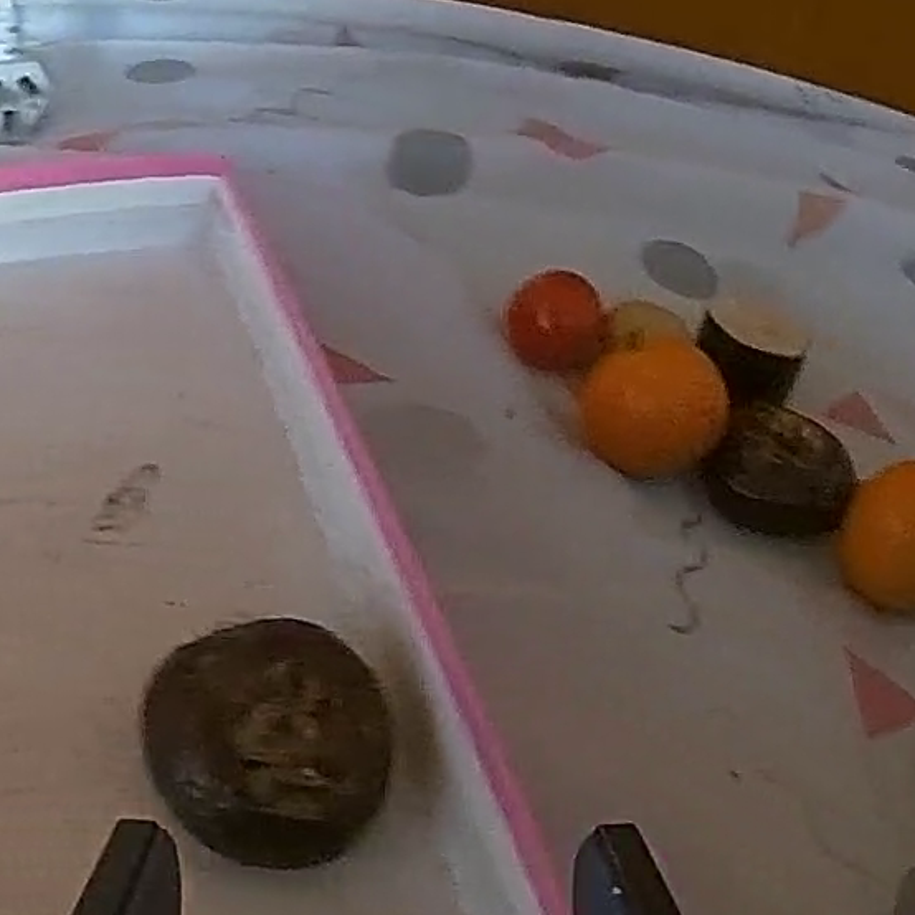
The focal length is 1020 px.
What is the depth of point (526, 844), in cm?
15.1
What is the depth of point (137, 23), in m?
0.402
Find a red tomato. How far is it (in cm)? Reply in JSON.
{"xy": [559, 322], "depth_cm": 27.8}
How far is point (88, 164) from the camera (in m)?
0.268
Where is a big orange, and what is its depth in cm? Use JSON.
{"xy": [907, 539], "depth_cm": 23.0}
